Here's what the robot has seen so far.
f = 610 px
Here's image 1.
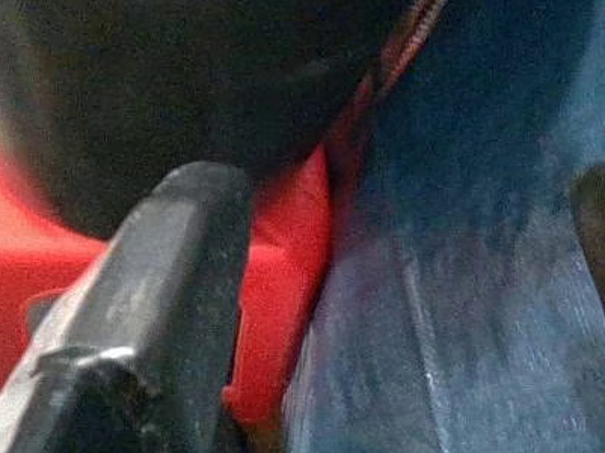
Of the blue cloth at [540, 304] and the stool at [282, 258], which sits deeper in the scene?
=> the stool
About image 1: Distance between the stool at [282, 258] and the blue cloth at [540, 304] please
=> about 244 millimetres
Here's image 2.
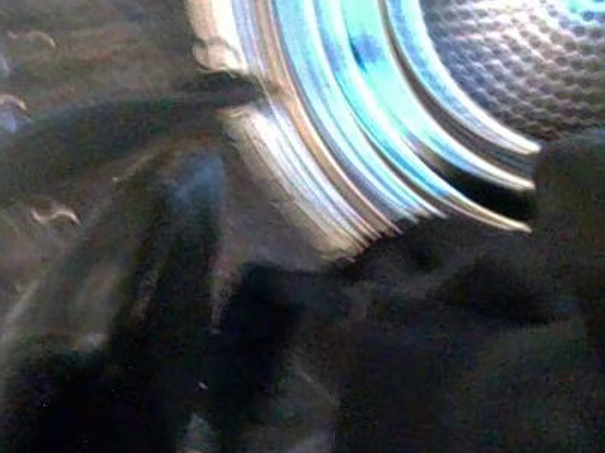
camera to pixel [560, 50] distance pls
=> about 479 millimetres
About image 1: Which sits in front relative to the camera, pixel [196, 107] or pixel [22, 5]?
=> pixel [22, 5]
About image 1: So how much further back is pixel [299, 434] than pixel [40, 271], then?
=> about 134 millimetres
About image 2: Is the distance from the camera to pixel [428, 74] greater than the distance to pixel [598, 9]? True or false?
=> true
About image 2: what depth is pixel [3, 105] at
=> about 373 millimetres
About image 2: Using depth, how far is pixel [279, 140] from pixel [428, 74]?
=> about 146 millimetres
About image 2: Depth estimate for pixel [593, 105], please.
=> about 476 millimetres
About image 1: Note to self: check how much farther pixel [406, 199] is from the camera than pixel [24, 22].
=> about 122 millimetres
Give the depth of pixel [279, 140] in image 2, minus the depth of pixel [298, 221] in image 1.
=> 93 millimetres
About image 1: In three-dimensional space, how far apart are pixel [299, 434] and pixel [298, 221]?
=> about 199 millimetres
